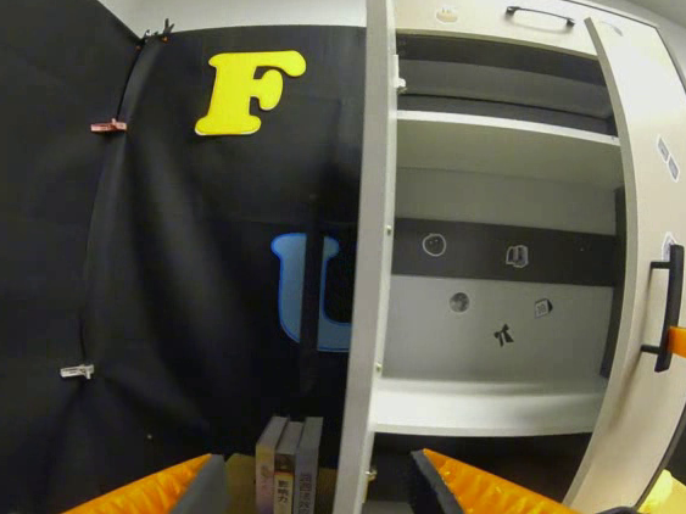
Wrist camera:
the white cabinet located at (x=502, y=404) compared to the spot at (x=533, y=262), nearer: The white cabinet located at (x=502, y=404)
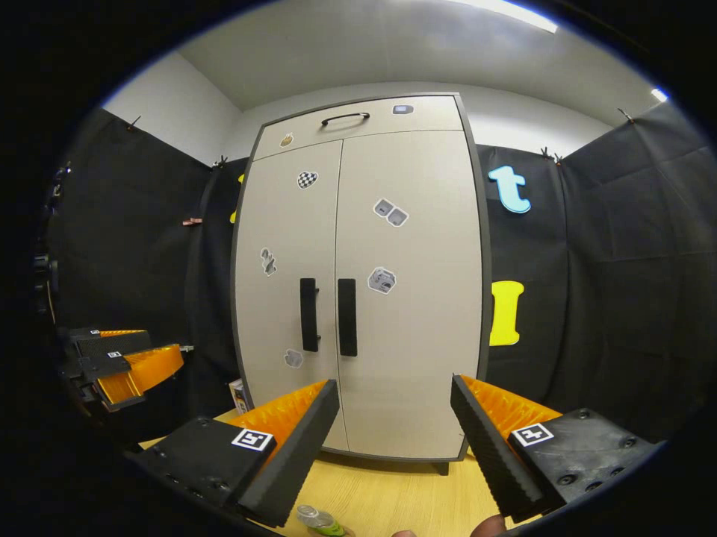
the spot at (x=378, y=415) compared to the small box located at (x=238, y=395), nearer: The spot at (x=378, y=415)
